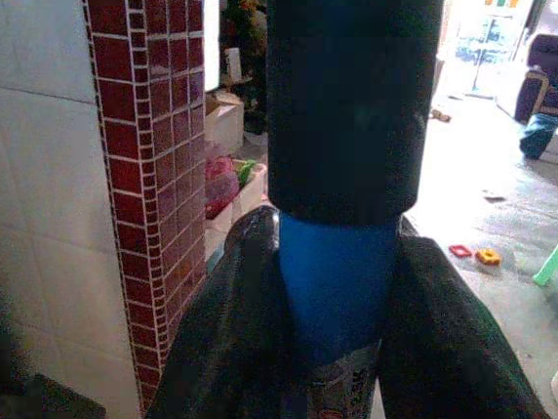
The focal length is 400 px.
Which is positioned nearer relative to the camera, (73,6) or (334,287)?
(334,287)

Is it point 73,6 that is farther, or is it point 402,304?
point 73,6

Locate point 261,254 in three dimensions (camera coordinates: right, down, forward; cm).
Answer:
(-0.3, 0.8, 7.3)

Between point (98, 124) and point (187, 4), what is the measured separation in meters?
0.194

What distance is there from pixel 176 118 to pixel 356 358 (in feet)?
1.696

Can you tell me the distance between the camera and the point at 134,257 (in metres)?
0.580

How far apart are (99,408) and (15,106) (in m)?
0.637

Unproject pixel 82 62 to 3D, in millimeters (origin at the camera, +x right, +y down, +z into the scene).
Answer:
(-234, -176, 477)

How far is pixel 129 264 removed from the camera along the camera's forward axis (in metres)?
0.591

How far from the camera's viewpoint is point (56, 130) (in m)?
0.540

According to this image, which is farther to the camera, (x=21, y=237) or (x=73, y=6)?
(x=21, y=237)

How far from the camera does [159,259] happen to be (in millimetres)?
582

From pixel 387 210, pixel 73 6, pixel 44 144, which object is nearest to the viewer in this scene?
pixel 387 210

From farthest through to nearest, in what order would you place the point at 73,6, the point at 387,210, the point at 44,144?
the point at 44,144 → the point at 73,6 → the point at 387,210

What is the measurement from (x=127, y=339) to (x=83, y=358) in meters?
0.166

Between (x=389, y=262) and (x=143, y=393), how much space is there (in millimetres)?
787

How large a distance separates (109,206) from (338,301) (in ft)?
1.835

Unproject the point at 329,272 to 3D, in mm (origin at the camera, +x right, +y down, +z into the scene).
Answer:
(8, 10, 63)

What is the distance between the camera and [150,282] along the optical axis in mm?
594

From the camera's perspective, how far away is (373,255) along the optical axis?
0.064 m

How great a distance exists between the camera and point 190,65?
0.553 m

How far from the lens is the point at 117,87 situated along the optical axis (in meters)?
0.465

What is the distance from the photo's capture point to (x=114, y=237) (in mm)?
584
